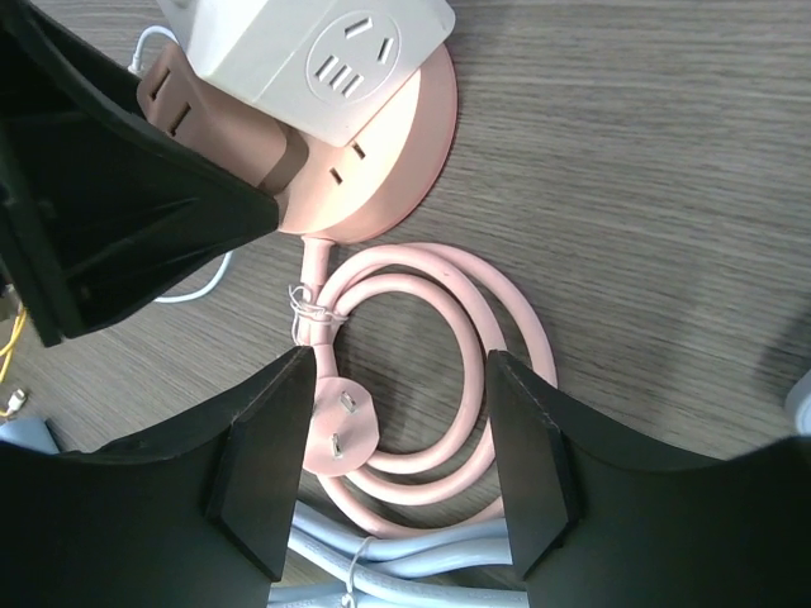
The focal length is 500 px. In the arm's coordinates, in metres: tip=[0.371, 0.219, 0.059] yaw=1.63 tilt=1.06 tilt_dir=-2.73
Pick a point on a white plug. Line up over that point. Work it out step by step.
White plug: pixel (319, 63)
Where the gripper would land: (456, 360)
Offset right in the image ≈ -0.010 m
Offset up in the image ≈ 0.083 m
Image right, in the arm's axes = (cos(yaw), sin(yaw)) = (cos(1.63), sin(1.63)) = (-0.059, 0.998)
Image up, in the arm's axes = (-sin(yaw), cos(yaw)) = (-0.998, -0.059)
Move = offset right · image right + offset up · image up = -0.010 · (-0.059, 0.998) + 0.083 · (-0.998, -0.059) = (-0.082, -0.015) m
Goal = tip + move = (0.371, 0.219) + (-0.082, -0.015) = (0.289, 0.204) m
Length of the move = √((-0.082)² + (-0.015)²) = 0.083 m
Lined up to begin with (within 0.02 m)? 0.083 ≥ 0.02, so no
